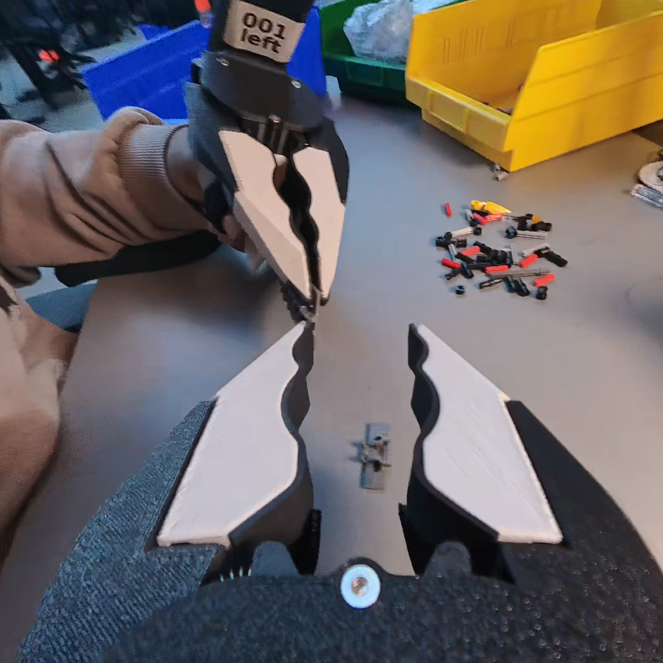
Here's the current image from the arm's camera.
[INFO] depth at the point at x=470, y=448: 7cm
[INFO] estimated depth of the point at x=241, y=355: 26cm
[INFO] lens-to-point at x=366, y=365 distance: 23cm
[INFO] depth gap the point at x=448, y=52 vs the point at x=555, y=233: 16cm
